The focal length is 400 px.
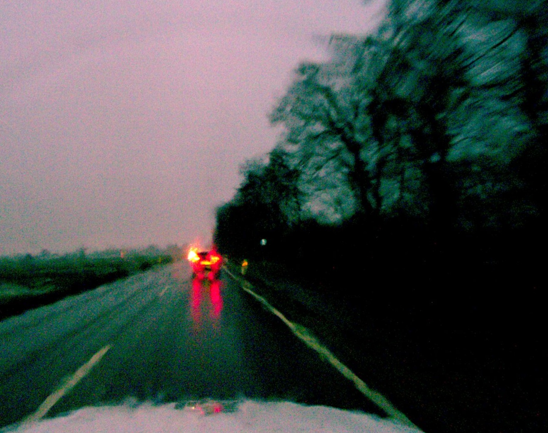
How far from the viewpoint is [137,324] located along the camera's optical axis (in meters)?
7.94

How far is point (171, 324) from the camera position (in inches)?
317

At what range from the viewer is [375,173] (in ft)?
81.1

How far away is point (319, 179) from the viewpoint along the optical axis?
103 ft

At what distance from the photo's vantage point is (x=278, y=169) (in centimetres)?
2991

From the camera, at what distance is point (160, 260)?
161 feet

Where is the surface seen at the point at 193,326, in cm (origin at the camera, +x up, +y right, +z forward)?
(-218, -162, 775)

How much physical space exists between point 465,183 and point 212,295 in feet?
53.5

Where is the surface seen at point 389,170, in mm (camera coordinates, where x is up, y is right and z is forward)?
(1742, 4413, 17329)

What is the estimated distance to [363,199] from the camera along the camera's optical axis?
80.5 ft

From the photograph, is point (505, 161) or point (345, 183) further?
point (345, 183)

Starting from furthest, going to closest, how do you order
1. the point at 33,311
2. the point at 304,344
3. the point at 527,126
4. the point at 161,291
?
the point at 161,291 → the point at 33,311 → the point at 527,126 → the point at 304,344

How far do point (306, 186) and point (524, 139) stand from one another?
22005 millimetres

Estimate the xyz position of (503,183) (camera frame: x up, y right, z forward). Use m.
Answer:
(0.53, 3.89, 7.95)

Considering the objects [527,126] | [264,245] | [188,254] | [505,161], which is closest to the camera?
[527,126]

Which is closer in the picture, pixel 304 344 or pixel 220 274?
pixel 304 344

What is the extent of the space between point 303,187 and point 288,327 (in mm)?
21539

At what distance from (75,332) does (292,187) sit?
21098 millimetres

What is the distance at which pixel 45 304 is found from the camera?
1268 centimetres

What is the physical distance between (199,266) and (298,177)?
8.65 meters

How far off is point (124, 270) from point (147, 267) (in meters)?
3.66

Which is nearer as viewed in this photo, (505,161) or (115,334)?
(115,334)

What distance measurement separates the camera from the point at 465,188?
9.15m
